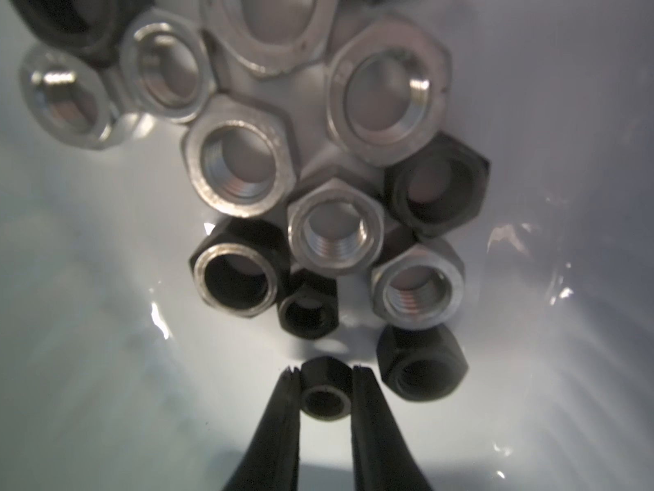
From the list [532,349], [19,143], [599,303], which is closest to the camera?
[19,143]

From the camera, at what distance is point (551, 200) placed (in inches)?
3.00

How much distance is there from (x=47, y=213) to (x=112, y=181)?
0.050 feet

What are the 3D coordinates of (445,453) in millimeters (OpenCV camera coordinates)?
(54, 89, 132)

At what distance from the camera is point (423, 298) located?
0.08 metres

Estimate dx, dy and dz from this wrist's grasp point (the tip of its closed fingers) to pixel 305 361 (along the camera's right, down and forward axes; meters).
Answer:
(-0.004, -0.008, 0.007)

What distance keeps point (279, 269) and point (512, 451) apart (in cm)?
13.5

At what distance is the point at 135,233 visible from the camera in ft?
0.25

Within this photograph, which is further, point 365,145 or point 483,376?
point 483,376

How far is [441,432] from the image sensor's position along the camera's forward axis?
125 millimetres

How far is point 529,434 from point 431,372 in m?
0.07

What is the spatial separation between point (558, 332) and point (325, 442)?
0.330 feet

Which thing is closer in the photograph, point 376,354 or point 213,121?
point 213,121

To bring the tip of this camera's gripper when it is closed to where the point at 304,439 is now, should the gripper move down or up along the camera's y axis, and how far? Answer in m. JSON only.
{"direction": "down", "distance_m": 0.033}

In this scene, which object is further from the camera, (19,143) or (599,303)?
(599,303)

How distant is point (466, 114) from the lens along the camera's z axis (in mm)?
65

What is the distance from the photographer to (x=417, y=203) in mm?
72

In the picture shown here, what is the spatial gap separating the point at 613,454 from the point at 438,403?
0.166 feet

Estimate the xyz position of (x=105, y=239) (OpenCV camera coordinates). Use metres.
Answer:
(-0.062, -0.002, 0.074)

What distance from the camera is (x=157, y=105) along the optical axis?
0.06 meters

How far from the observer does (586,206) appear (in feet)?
0.24

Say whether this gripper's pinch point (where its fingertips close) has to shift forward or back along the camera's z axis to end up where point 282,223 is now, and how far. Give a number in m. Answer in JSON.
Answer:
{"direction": "back", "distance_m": 0.020}

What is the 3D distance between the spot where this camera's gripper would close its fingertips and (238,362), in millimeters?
31

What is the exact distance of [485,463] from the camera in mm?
134

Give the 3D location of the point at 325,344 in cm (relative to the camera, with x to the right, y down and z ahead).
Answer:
(-0.1, 3.3, 9.9)

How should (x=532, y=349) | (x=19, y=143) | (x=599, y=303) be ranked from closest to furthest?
1. (x=19, y=143)
2. (x=599, y=303)
3. (x=532, y=349)

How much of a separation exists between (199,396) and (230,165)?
0.09 m
